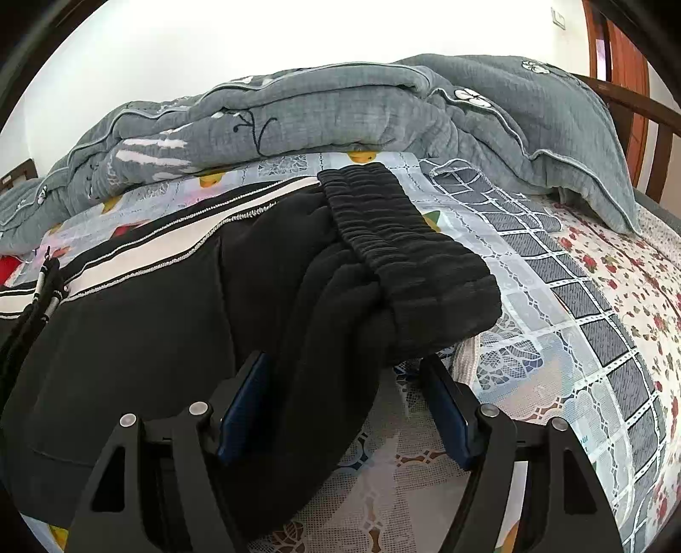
Seen from the camera, of the pants at (x=149, y=319) and the rolled grey quilt at (x=319, y=115) the further one is the rolled grey quilt.
The distance from the camera to the ribbed waistband at (x=404, y=255) is 0.096 meters.
The distance from the camera to the spot at (x=135, y=188) is 0.353 meters.
The estimated depth of the spot at (x=347, y=86) from the camera is 0.298 meters.
